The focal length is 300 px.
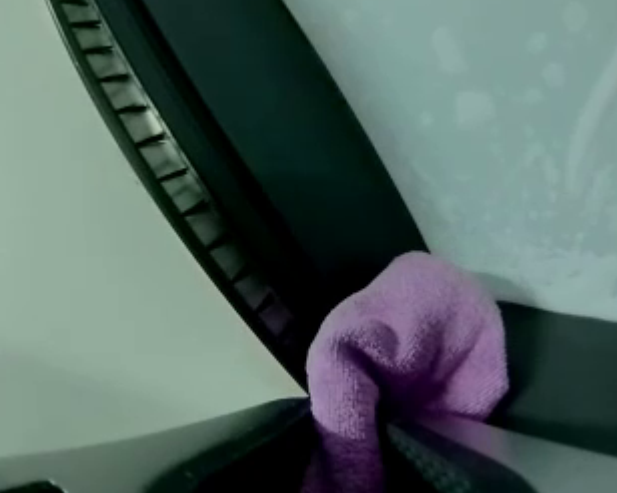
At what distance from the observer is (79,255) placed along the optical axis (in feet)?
0.64

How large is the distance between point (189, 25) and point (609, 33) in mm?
154

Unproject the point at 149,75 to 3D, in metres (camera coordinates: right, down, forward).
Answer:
(-0.073, -0.076, 0.121)

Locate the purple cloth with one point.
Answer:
(399, 347)

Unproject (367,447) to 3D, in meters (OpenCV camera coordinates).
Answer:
(0.018, 0.070, 0.091)

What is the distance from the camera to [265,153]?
0.440 feet

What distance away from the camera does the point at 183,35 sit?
0.396 feet

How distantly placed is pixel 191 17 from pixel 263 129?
6.5cm

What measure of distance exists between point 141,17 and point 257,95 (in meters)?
0.07

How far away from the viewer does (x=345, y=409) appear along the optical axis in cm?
9.3

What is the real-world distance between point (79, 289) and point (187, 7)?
19.0 cm

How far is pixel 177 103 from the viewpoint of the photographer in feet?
0.41

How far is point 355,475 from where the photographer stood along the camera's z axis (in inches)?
3.50

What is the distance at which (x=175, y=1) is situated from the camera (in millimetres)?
117

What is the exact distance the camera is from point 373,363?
9.6cm
